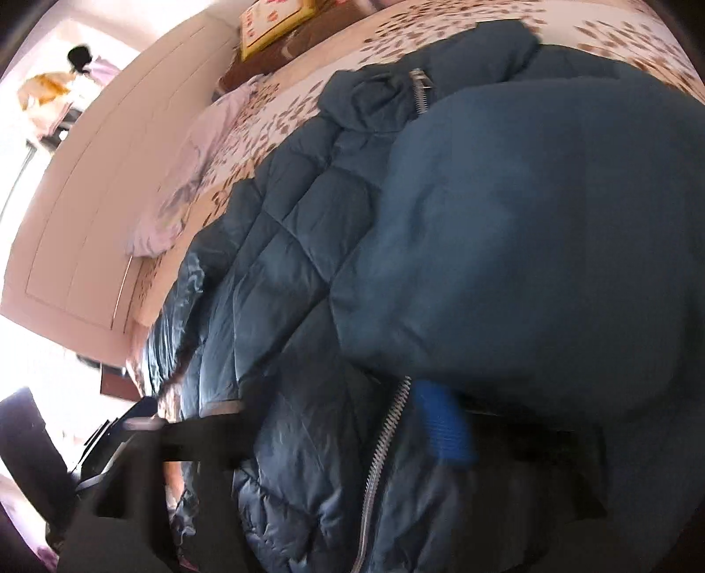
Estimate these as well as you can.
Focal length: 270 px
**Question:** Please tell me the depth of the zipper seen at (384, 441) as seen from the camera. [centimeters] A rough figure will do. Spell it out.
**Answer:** twelve centimetres

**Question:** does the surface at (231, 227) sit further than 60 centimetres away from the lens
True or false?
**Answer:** false

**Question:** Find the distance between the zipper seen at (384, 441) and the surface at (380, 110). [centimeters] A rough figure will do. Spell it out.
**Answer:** twenty-six centimetres

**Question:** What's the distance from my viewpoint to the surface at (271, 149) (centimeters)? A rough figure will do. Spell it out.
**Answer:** thirty-nine centimetres

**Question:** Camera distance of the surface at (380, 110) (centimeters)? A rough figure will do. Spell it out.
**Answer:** twenty-one centimetres

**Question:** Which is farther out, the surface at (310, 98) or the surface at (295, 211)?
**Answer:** the surface at (310, 98)

